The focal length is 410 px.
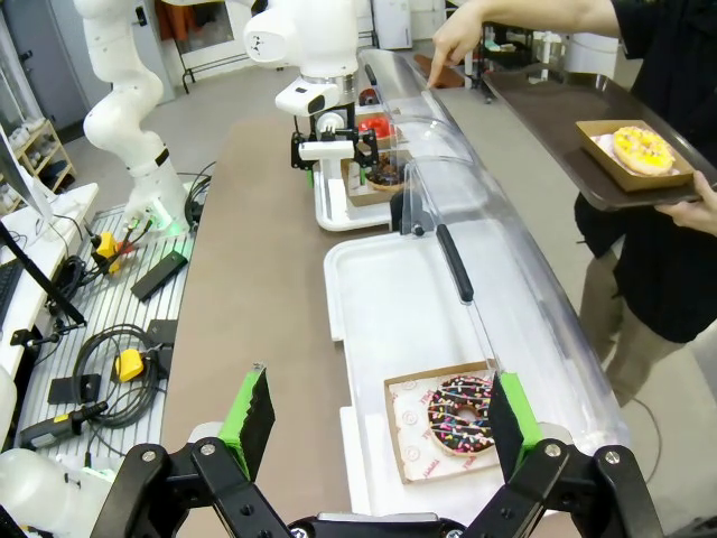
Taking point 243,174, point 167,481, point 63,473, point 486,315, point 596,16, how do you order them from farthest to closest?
point 243,174 > point 596,16 > point 63,473 > point 486,315 > point 167,481

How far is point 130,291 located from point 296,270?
50.2 cm

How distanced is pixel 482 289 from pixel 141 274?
85.1 centimetres

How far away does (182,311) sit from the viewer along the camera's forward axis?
632 mm

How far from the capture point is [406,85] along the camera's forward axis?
2.263 feet

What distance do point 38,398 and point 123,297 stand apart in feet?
1.091

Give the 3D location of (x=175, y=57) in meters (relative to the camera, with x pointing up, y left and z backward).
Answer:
(2.336, 1.958, -3.567)

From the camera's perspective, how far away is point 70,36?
282.5cm

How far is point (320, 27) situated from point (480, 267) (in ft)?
1.239

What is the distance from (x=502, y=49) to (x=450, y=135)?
8.863ft

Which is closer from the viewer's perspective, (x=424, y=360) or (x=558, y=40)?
(x=424, y=360)

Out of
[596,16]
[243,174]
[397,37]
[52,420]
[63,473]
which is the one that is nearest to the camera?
[63,473]

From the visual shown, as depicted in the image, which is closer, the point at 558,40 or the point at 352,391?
the point at 352,391

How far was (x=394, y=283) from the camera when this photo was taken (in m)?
0.611

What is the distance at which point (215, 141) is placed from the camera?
2.794 meters

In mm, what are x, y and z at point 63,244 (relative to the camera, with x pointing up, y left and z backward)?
(93, 847, -941)

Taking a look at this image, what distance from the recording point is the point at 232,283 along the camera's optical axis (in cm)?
65.9

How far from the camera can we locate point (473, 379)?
457 mm

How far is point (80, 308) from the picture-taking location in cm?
86.4

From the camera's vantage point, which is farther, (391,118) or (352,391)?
(391,118)

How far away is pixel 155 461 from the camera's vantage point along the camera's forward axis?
0.087 m

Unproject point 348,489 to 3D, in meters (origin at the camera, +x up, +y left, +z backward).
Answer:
(-0.245, 0.012, -0.427)

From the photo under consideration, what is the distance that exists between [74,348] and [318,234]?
65.1 centimetres
